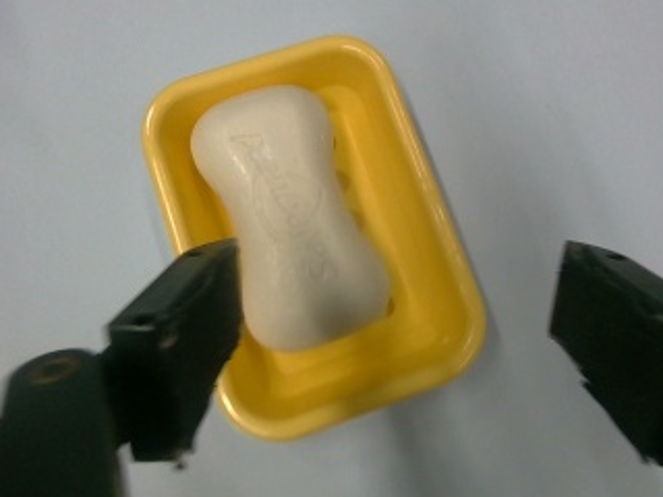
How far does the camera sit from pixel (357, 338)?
0.171 m.
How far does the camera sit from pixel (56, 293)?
0.187 m.
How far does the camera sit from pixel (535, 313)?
0.185 m.
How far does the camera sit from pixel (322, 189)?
0.151 m.
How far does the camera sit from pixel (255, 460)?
0.177 m.
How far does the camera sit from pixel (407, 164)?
0.160 m.
